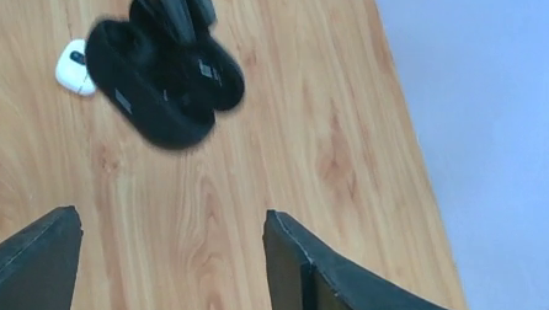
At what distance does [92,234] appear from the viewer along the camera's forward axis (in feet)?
1.50

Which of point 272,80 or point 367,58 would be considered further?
point 367,58

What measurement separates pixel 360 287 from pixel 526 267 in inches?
23.89

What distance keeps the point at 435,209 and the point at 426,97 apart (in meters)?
0.15

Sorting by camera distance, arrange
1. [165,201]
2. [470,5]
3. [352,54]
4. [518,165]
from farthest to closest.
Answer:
[352,54]
[470,5]
[518,165]
[165,201]

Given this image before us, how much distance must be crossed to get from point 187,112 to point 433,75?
1.881 ft

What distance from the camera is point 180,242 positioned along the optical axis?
1.647 ft

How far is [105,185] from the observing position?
47.8 cm

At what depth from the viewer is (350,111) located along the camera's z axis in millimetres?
691

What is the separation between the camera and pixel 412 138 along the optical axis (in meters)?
0.74

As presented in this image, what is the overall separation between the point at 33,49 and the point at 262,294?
33.1 cm

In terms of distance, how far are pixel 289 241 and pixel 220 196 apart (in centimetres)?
43.0

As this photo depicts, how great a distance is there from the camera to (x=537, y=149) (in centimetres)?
62.0

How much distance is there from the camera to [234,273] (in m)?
0.52

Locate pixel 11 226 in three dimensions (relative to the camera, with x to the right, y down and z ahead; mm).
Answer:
(-222, 61, 419)

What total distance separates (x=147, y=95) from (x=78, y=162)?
299mm

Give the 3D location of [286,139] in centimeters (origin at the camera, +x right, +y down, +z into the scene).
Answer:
(1.1, -1.8, 61.9)

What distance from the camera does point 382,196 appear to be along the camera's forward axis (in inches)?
26.38

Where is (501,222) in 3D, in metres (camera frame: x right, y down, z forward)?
(0.257, 0.078, 0.652)

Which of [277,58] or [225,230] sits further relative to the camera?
[277,58]

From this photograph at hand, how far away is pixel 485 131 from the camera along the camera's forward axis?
66.5 cm

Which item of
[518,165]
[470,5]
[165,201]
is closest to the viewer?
[165,201]

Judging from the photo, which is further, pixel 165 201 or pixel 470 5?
pixel 470 5
